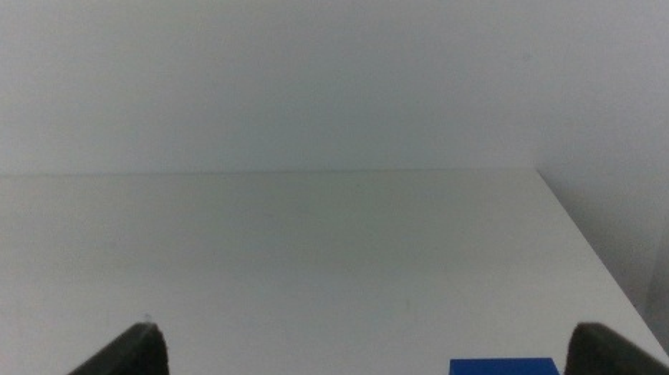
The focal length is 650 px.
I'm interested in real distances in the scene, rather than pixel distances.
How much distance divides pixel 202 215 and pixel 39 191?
17.6 cm

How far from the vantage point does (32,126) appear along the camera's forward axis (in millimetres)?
633

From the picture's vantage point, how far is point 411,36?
23.86 inches

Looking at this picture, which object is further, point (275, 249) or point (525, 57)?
point (525, 57)

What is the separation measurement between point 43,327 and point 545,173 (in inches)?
19.23

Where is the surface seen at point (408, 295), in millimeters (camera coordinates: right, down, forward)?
(53, 77, 459)

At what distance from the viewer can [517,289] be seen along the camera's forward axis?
1.531 ft

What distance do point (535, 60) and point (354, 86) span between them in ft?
0.563

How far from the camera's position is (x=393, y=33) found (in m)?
0.605

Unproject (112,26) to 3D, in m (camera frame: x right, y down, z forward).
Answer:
(-0.203, -0.147, 0.595)

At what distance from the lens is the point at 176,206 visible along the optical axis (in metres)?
0.594

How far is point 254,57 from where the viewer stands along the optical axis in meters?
0.610

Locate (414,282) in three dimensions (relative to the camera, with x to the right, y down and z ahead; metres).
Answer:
(0.059, 0.070, 0.475)

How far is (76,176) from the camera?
65.7 cm

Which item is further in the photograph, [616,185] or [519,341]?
[616,185]

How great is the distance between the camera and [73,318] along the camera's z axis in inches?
17.06

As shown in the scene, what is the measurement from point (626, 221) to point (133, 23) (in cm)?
53.7

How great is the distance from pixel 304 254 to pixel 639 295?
43.4cm

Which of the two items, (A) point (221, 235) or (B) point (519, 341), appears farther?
(A) point (221, 235)

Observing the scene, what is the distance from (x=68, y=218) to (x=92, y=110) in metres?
0.116

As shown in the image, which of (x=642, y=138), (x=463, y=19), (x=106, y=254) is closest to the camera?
(x=106, y=254)

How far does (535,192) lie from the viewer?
0.620 metres

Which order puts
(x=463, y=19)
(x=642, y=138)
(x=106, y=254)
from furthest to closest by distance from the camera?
1. (x=642, y=138)
2. (x=463, y=19)
3. (x=106, y=254)
